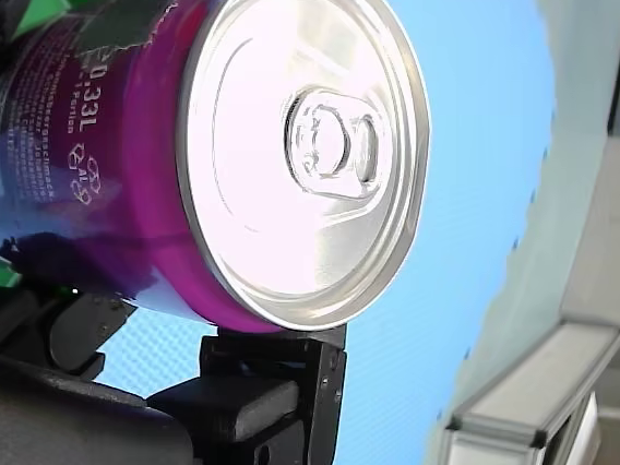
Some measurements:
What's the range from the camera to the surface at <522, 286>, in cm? 119.3cm
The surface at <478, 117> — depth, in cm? 53.0cm
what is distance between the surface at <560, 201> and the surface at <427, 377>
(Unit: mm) 893mm
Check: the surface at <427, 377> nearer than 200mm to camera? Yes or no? no
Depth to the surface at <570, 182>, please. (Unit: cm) 130.0cm
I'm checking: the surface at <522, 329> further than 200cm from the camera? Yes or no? no
